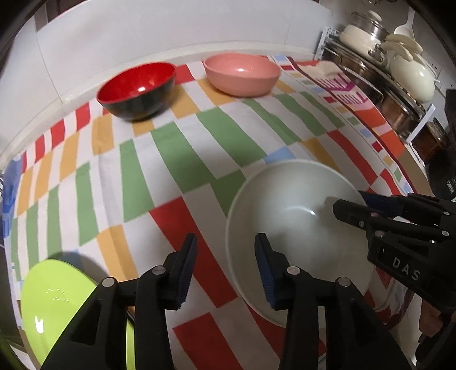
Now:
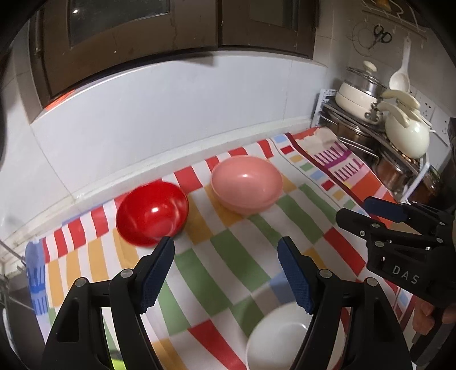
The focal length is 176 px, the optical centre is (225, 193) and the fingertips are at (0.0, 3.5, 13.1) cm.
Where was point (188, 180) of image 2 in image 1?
[181, 74]
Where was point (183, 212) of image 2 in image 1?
[169, 87]
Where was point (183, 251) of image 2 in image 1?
[164, 124]
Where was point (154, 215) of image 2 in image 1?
[139, 92]
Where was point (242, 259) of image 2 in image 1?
[232, 132]
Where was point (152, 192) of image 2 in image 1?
[141, 73]
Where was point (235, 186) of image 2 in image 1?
[230, 76]
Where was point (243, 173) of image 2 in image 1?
[239, 68]
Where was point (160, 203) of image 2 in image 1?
[147, 81]
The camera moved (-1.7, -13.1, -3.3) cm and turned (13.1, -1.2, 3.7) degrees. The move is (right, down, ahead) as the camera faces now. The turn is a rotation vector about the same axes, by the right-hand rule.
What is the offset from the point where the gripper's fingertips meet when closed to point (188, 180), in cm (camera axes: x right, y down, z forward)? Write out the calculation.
Same point in image 1: (181, 74)
Lens distortion: too large to triangulate
Depth ≈ 36.1 cm
Right of the camera ≈ -7.8 cm
Down from the camera ≈ -2.9 cm
From the fingertips = (right, down, depth) − fingertips = (-7.8, -2.9, 36.1) − (0.0, 3.5, 13.1) = (-7.8, -6.4, 23.0) cm
Between the fingers? no
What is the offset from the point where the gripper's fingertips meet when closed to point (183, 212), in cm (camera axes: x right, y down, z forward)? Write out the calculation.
Same point in image 1: (169, 87)
Lens distortion: too large to triangulate
Depth ≈ 26.1 cm
Right of the camera ≈ -6.5 cm
Down from the camera ≈ 2.8 cm
From the fingertips = (right, down, depth) − fingertips = (-6.5, 2.8, 26.1) − (0.0, 3.5, 13.1) = (-6.5, -0.7, 13.0) cm
Between the fingers? no
